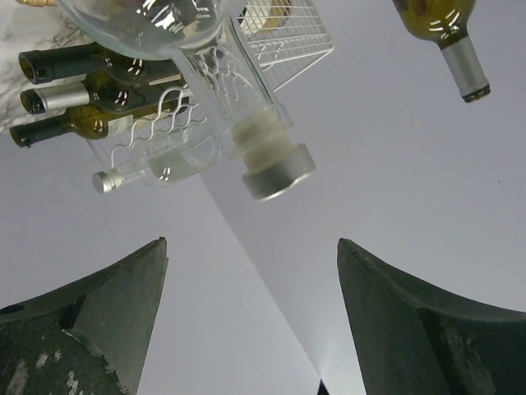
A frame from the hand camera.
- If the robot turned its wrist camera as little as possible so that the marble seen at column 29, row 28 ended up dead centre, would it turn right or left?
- left
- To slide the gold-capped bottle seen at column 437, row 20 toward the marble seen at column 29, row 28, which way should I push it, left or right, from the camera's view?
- left
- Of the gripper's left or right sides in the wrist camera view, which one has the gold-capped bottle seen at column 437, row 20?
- right
